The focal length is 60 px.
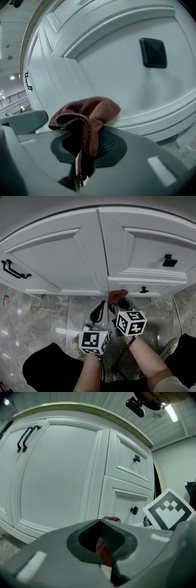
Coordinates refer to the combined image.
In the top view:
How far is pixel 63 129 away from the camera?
7.1 cm

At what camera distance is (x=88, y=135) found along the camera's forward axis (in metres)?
0.079

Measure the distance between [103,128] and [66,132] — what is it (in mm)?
54

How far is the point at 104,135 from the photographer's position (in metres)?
0.076

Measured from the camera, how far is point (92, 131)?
0.082 m

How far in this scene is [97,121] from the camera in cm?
8.6

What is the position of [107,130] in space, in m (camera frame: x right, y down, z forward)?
(0.014, 0.047, 0.079)

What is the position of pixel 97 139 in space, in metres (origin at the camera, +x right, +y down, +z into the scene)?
(0.000, 0.068, 0.084)

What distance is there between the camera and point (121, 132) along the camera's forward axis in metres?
0.070

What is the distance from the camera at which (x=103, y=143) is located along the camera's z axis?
75mm

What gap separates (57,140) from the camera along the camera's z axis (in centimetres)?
4.5

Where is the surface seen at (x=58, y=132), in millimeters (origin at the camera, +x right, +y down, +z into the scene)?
(-49, 46, 58)

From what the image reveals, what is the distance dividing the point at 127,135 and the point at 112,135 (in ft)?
0.059

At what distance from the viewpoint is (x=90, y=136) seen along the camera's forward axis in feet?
0.264
